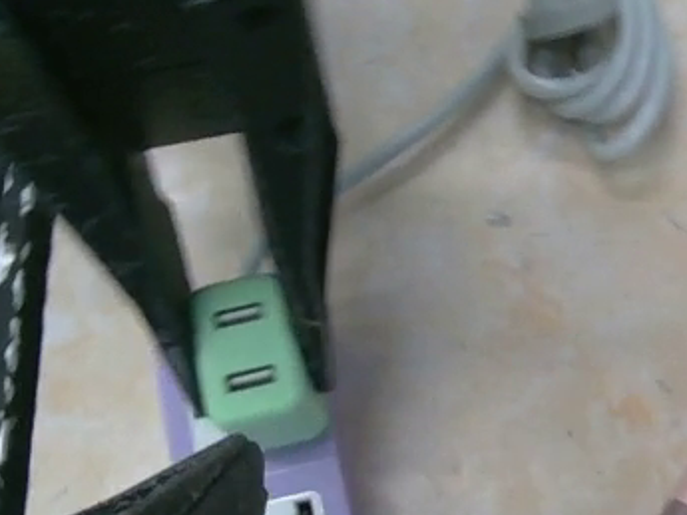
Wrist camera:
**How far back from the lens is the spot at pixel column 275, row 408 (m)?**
0.23

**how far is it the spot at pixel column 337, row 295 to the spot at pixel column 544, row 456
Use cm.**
9

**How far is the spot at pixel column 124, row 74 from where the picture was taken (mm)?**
214

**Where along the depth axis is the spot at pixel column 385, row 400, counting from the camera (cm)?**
30

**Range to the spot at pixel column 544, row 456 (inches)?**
11

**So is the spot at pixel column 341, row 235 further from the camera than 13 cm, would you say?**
Yes

